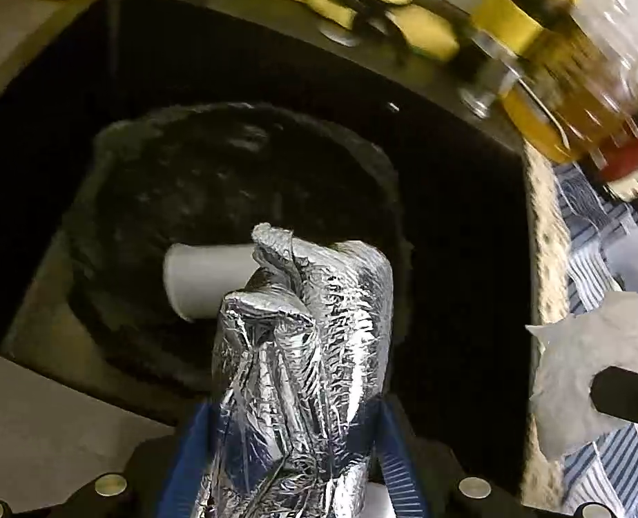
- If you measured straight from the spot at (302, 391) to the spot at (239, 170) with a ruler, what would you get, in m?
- 0.325 m.
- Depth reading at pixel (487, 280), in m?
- 0.345 m.
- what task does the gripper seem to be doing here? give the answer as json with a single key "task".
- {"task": "moving a crinkled foil item over a dark basin"}
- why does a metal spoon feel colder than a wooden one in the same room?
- metal conducts heat away from your hand faster than wood does.
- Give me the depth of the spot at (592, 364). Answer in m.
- 0.145 m.
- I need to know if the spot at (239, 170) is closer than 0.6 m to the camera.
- Yes.
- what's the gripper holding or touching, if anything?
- it's holding a crinkled, shiny silver foil item.
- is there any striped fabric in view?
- yes, on the right side
